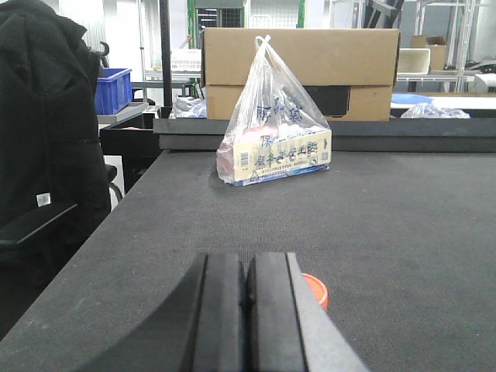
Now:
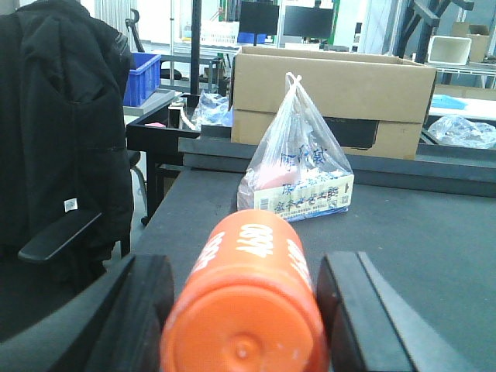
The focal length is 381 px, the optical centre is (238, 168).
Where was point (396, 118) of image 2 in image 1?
[365, 83]
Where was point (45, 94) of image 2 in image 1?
[12, 86]
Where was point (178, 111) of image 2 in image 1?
[152, 114]
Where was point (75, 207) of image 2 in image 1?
[48, 202]
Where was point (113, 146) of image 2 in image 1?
[86, 138]
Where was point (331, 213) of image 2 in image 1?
[312, 170]
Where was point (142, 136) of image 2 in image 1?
[116, 139]
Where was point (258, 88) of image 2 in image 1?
[228, 62]
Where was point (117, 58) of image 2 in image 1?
[86, 54]
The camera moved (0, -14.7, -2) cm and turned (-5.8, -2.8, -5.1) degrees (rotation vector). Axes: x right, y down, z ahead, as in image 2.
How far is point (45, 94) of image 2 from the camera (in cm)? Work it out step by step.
In image 1: (12, 86)
Lens distortion: small
Without the rotation = (12, 86) rotated by (5.8, 2.8, 5.1) degrees = (40, 28)
Parallax in y = 28 - 94 = -66 px
Pixels from centre = 28 - 168 = -140 px
Depth = (focal length · move down - pixels from centre · move ahead) / parallax = (381 · (-14.7) - (-140) · (-2)) / (-66) = (-5600.7 - 280) / (-66) = -5880.7 / (-66) = 89.1 cm
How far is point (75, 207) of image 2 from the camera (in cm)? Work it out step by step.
In image 1: (48, 202)
Lens distortion: small
Without the rotation = (48, 202) rotated by (5.8, 2.8, 5.1) degrees = (70, 147)
Parallax in y = 147 - 207 = -60 px
Pixels from centre = 147 - 168 = -21 px
Depth = (focal length · move down - pixels from centre · move ahead) / parallax = (381 · (-14.7) - (-21) · (-2)) / (-60) = (-5600.7 - 42) / (-60) = -5642.7 / (-60) = 94.0 cm
